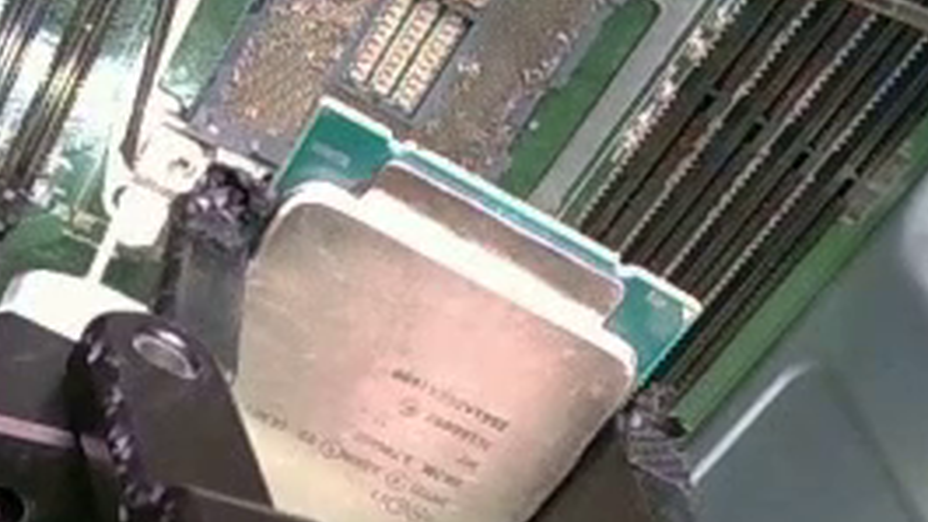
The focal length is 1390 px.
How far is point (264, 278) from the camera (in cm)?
13.9
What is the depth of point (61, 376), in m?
0.114
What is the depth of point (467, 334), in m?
0.142
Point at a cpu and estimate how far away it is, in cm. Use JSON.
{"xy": [435, 355], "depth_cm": 14.4}
